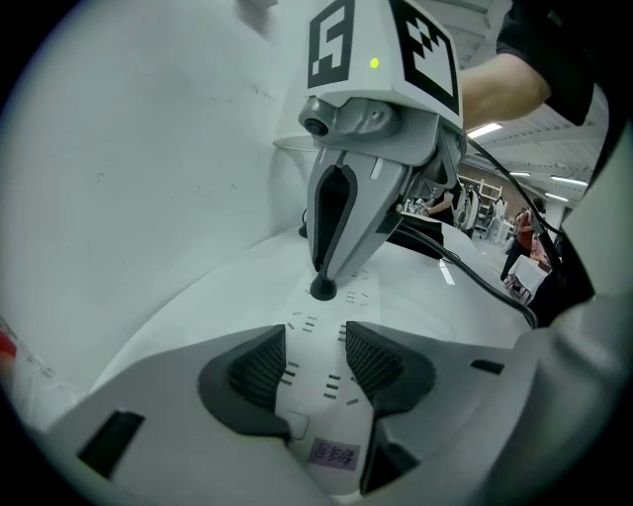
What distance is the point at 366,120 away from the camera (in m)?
0.062

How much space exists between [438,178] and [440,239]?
387 mm

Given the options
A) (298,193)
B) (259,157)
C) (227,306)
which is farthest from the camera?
(298,193)

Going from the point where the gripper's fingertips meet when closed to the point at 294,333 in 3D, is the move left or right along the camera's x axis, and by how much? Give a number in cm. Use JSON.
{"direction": "left", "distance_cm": 2.7}

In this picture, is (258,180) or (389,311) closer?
(389,311)

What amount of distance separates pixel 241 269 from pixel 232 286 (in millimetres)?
40

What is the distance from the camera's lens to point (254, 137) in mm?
227

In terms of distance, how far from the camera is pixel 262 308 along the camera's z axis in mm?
165

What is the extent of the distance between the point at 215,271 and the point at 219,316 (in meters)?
0.099

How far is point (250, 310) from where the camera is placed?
16.1 cm

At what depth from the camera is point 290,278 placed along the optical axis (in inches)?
8.51

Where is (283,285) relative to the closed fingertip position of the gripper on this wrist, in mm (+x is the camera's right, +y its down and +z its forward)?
(-54, -9, 92)

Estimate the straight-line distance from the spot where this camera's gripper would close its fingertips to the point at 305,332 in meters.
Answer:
0.024

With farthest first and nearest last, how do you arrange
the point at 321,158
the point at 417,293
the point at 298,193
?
the point at 298,193, the point at 417,293, the point at 321,158

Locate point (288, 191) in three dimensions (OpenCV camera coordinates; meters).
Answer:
(-0.073, -0.160, 0.366)

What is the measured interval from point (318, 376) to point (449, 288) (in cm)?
24.8

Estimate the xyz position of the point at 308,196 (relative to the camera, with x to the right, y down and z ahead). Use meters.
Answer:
(-0.008, -0.055, 0.138)

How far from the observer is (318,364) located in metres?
0.094

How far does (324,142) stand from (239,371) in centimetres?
15.2

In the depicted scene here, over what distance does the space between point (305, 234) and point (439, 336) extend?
303 millimetres

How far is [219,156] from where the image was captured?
180 millimetres

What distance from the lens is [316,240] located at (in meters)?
0.136

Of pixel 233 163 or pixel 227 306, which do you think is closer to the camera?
pixel 227 306

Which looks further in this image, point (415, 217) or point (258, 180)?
point (415, 217)

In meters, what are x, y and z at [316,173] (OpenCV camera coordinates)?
(0.000, -0.072, 0.125)

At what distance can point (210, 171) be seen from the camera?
176mm

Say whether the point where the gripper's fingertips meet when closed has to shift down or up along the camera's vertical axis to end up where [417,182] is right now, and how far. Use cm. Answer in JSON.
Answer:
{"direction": "up", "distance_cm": 11.4}
